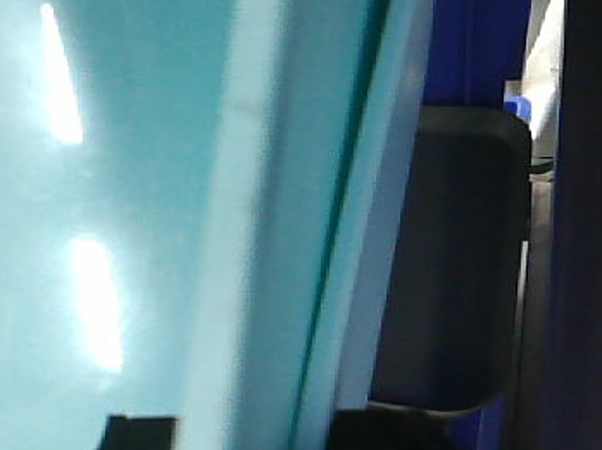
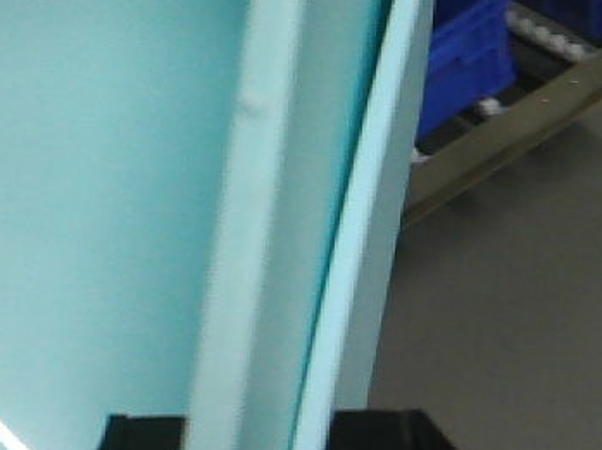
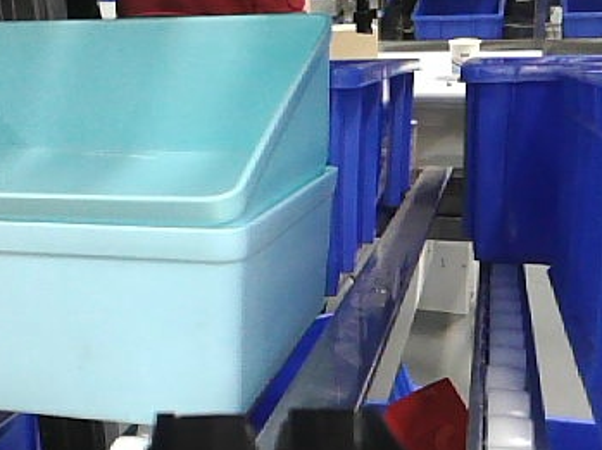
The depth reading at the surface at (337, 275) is 0.634 metres.
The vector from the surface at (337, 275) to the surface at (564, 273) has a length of 0.162 metres.
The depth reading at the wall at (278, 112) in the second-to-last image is 0.086 metres.
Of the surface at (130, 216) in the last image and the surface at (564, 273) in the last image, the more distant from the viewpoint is the surface at (564, 273) in the last image.
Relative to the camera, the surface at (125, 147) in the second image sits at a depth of 0.211 metres.
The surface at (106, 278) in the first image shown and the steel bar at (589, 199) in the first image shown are 0.342 metres apart.
